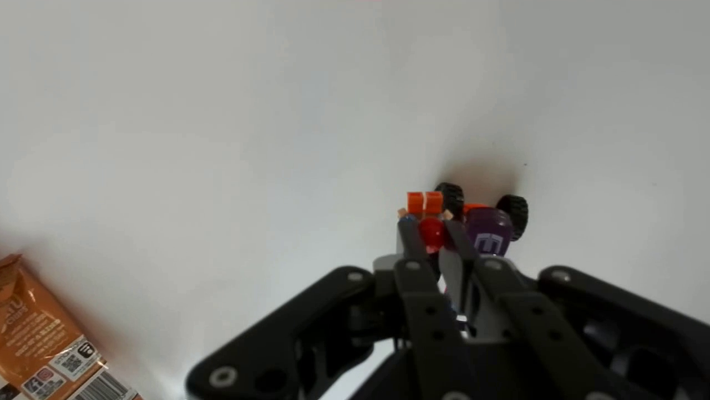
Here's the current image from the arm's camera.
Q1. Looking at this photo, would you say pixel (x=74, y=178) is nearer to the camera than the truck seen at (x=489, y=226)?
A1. No.

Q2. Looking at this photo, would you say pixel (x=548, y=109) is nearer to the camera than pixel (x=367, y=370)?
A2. Yes.

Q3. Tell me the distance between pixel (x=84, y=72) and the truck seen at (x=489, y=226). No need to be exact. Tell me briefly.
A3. 24 cm

